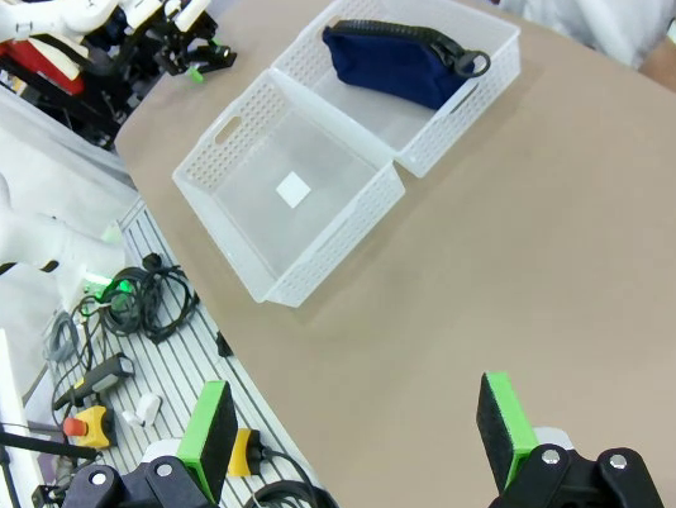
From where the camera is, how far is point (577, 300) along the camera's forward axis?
40.2 centimetres

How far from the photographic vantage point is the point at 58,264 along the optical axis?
84.8 cm

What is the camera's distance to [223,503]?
0.649 m

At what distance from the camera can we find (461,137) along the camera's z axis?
20.67 inches

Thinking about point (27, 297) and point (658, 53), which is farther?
point (27, 297)

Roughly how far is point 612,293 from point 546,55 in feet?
1.035

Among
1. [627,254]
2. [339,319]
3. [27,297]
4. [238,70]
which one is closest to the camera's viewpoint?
[627,254]

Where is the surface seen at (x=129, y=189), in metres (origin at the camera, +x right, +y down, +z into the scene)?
(-1.022, -0.317, 2.095)

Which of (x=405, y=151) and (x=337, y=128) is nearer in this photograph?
(x=405, y=151)

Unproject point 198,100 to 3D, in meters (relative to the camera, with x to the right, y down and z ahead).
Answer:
(-0.270, -0.294, 0.829)

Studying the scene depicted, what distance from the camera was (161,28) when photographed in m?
0.710

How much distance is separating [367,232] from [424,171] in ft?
0.321

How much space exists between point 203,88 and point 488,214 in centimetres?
62.5

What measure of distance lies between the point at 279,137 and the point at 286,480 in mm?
506

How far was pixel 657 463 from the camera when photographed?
311 mm

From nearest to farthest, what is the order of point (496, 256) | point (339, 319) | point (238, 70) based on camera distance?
point (496, 256)
point (339, 319)
point (238, 70)

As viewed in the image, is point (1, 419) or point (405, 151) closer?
point (405, 151)

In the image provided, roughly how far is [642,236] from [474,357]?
0.211 m

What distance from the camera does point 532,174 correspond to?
468 millimetres

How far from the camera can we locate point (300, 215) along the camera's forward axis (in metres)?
0.599

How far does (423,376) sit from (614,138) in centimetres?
33.3

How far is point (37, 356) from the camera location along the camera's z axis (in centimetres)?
196.0

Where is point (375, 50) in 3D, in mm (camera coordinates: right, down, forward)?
(46, -257, 543)
